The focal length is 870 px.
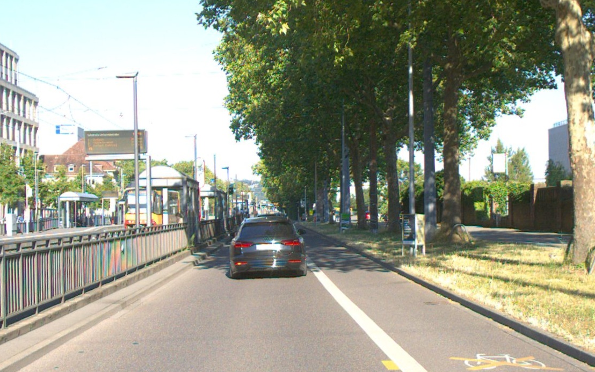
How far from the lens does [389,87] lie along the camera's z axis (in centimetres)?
4317

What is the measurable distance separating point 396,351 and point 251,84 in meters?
38.4

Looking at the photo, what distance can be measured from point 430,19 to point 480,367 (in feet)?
65.2

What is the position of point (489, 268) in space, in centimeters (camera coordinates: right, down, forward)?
(447, 184, 2025)

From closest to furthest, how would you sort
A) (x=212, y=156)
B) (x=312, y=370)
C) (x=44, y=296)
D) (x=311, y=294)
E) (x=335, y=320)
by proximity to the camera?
(x=312, y=370)
(x=44, y=296)
(x=335, y=320)
(x=311, y=294)
(x=212, y=156)

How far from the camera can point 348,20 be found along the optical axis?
76.7 ft

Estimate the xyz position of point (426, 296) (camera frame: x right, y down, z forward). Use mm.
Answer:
(2348, 1909, 15758)

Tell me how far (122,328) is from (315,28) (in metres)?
12.6

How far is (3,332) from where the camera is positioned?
32.4ft

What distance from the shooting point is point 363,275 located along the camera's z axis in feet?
68.0

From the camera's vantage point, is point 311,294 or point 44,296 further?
point 311,294

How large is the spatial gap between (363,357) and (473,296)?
5564 mm

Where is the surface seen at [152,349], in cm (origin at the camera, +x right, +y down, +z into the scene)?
(-167, 180, 992)

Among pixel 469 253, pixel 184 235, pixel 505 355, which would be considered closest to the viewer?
pixel 505 355

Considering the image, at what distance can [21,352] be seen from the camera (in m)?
8.96

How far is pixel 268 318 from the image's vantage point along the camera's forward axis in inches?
508

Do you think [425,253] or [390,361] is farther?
[425,253]

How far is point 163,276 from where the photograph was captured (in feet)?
69.4

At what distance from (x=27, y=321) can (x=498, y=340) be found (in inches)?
230

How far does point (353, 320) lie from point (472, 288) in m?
4.23

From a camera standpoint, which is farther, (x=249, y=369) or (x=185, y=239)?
(x=185, y=239)

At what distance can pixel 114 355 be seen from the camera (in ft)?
31.2

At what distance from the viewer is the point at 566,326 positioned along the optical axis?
1091 cm
